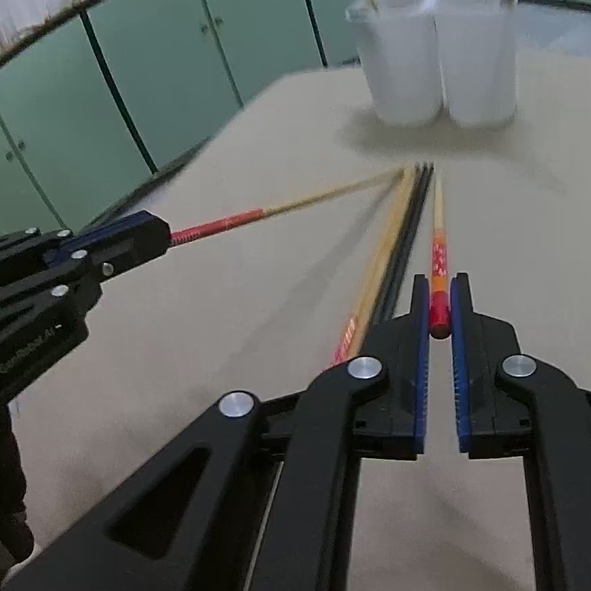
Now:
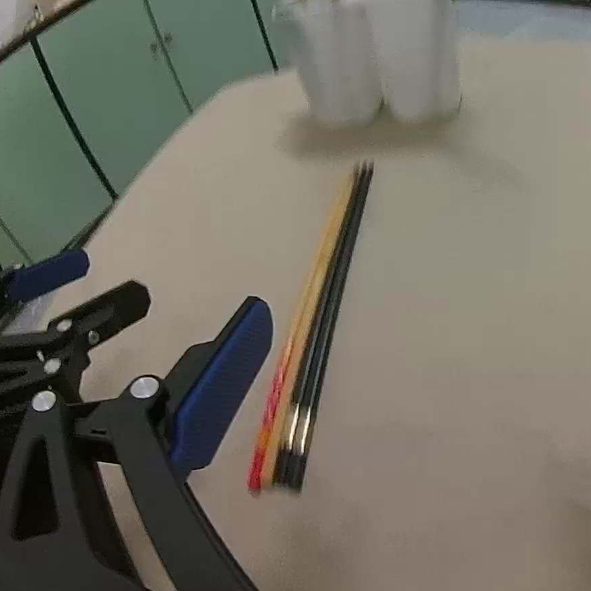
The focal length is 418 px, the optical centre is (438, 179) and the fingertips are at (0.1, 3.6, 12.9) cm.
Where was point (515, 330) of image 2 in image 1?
[556, 325]
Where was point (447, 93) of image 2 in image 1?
[504, 102]
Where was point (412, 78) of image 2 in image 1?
[474, 87]
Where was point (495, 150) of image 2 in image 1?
[546, 159]
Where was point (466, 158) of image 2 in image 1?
[521, 165]
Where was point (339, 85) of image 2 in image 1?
[405, 87]
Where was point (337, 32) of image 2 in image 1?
[406, 38]
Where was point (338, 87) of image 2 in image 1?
[403, 89]
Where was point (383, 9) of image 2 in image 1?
[451, 22]
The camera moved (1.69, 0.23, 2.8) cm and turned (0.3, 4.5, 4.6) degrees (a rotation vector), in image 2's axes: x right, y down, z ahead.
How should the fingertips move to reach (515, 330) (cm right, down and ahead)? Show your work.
Match in image 1: (556, 325)
Lens distortion: too large to triangulate
Depth by eye ≈ 18.8 cm
Right of the camera ≈ 3.7 cm
Down from the camera ≈ 7.2 cm
From the fingertips = (right, down, depth) - fingertips = (3.7, 7.2, 18.8) - (0.1, 3.6, 12.9) = (3.6, 3.6, 5.9) cm
Between the fingers? no
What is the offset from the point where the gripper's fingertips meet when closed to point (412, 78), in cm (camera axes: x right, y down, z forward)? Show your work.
Match in image 1: (474, 87)
Lens distortion: small
With the camera's turn undone = (474, 87) rotated by (-0.3, -4.5, -4.6) degrees = (434, 88)
Disparity in x = 434 - 412 = 22 px
Pixels from centre = 434 - 438 = -4 px
Depth = (focal length * move right - pixels from centre * move ahead) / disparity = (418 * 1.69 - (-4) * 2.8) / 22 = (706.42 - (-11.2)) / 22 = 717.62 / 22 = 32.6 cm
Right of the camera = (x - centre x) * depth / focal length = (412 - 438) * 32.6 / 418 = -2.0 cm
Down from the camera = (y - centre y) * depth / focal length = (78 - 179) * 32.6 / 418 = -7.9 cm
From the fingertips = (right, down, depth) - fingertips = (-2.0, -7.9, 32.6) - (0.1, 3.6, 12.9) = (-2.1, -11.5, 19.7) cm
Between the fingers? no
